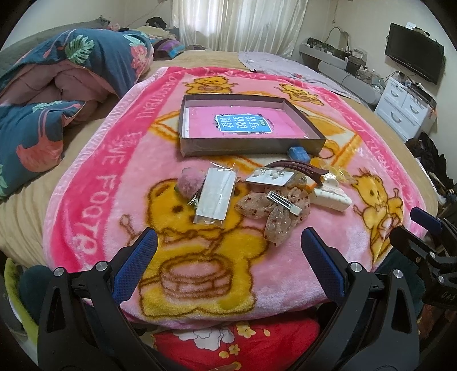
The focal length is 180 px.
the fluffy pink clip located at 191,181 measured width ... 3 cm.
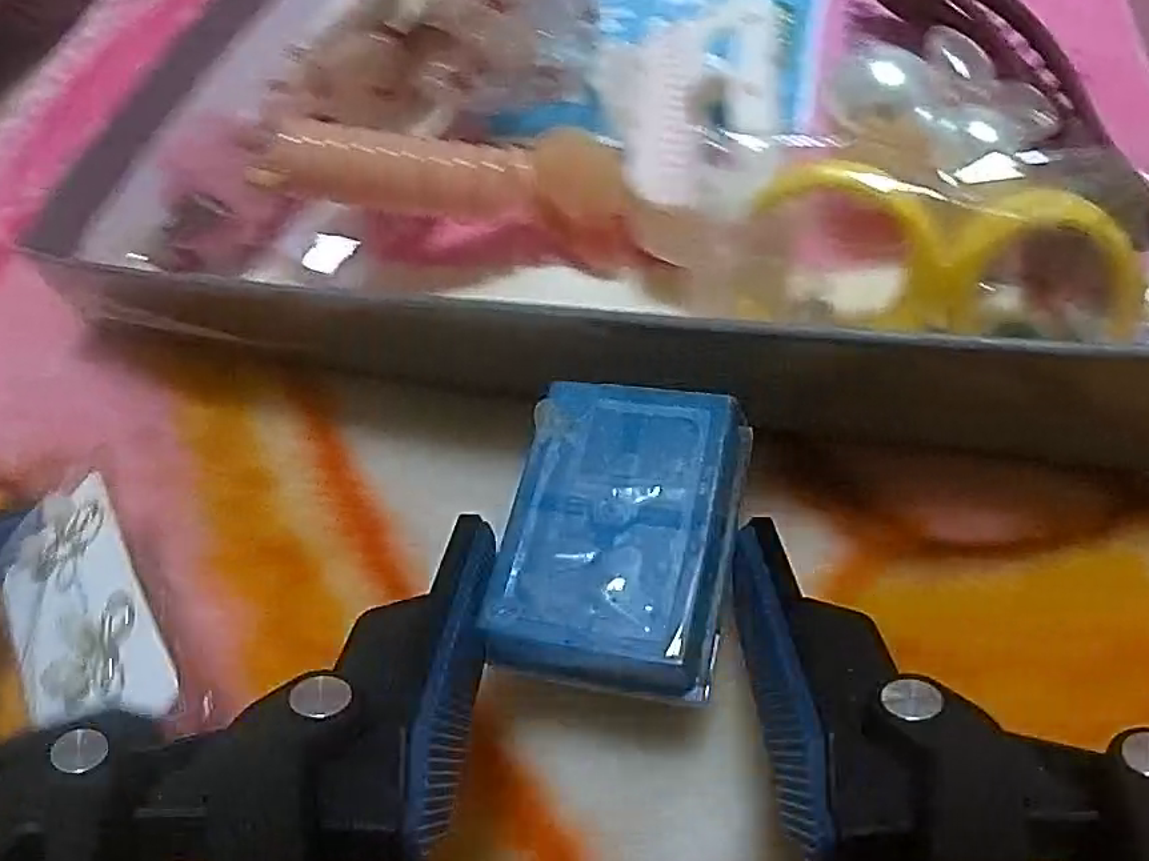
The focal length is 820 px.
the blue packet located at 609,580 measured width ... 3 cm.
